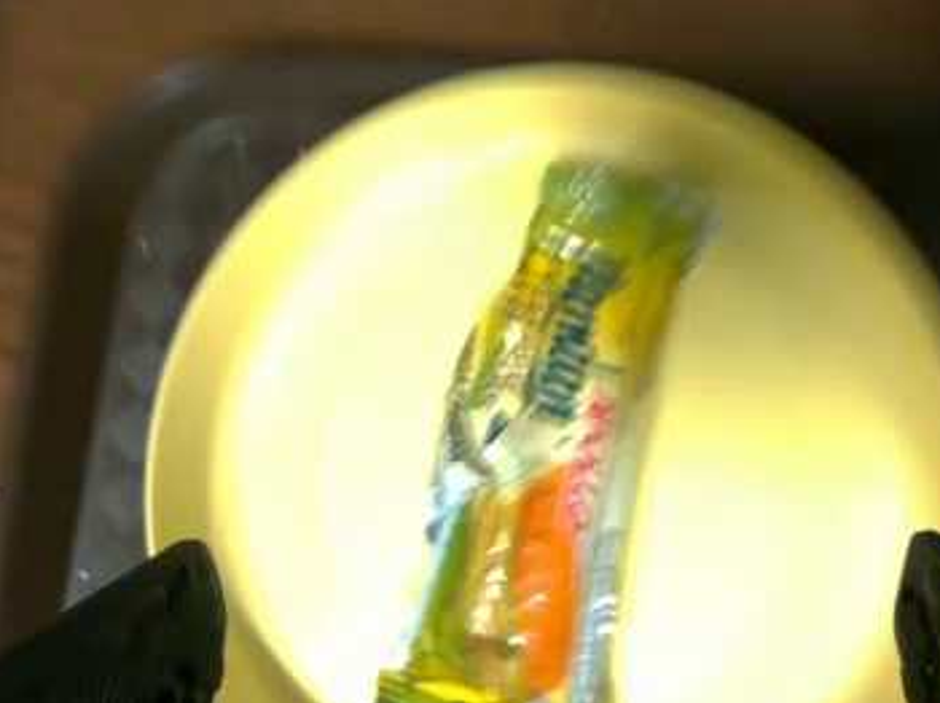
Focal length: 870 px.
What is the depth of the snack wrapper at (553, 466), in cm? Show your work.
True span ≈ 4.9 cm
Edges: (437, 440), (634, 485)
Apparent span = √((634 - 437)² + (485 - 440)²) = 202 px
Distance = focal length × true span / apparent span = 870 × 4.9 / 202 = 21.1 cm
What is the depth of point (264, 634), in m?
0.211
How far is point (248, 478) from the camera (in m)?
0.214
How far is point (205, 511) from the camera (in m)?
0.209
